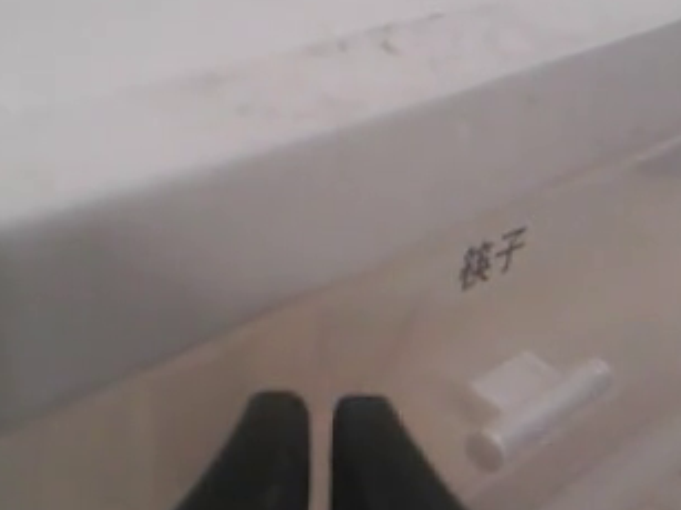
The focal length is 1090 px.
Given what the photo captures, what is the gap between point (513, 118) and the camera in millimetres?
120

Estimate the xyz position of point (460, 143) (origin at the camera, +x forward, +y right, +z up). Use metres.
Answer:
(0.115, 0.013, 0.012)

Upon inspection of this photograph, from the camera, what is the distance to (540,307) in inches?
6.64

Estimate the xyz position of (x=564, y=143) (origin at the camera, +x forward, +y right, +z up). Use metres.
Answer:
(0.130, 0.027, 0.013)

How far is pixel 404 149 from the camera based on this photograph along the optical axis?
0.110 metres

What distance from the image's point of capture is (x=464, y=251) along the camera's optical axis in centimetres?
14.7

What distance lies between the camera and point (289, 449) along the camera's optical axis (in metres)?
0.101

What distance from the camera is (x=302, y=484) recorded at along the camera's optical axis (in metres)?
0.098

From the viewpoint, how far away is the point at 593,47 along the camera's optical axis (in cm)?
12.7

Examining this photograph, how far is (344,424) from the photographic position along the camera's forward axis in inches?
4.21

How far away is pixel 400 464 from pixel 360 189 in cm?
2.7

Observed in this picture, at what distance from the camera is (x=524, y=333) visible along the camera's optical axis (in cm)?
16.8

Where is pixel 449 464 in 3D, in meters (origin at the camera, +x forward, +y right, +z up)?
(0.164, 0.016, -0.031)
